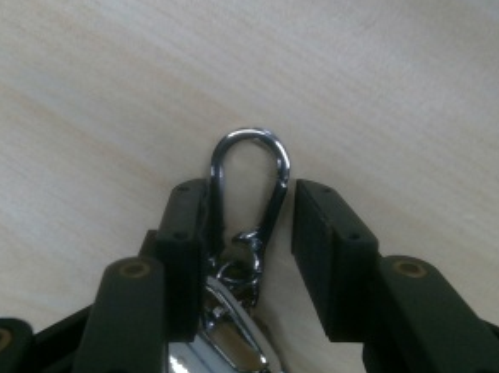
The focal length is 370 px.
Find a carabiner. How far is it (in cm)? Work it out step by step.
Position in the image: (237, 273)
Endpoints: (246, 305), (250, 128)
Apparent size = √((250 - 246)² + (305 - 128)²) = 177 px
Real size ≈ 4.7 cm
Depth = focal length · real size / apparent size = 370 · 4.7 / 177 = 9.8 cm
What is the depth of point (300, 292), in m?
0.112
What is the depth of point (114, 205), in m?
0.108
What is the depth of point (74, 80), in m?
0.102
